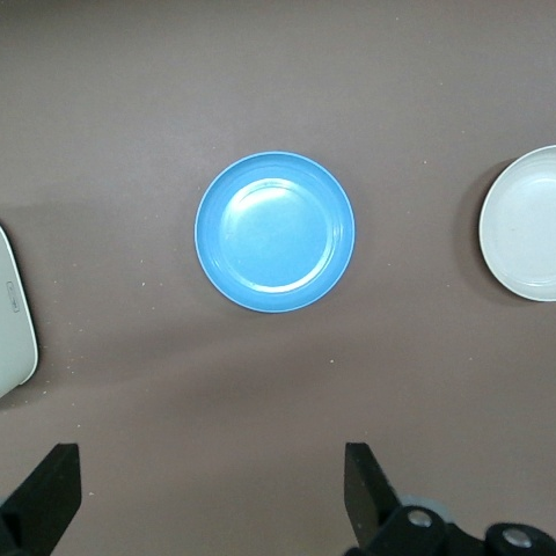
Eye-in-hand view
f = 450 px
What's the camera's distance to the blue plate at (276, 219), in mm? About 567mm from the camera.
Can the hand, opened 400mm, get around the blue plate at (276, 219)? Yes
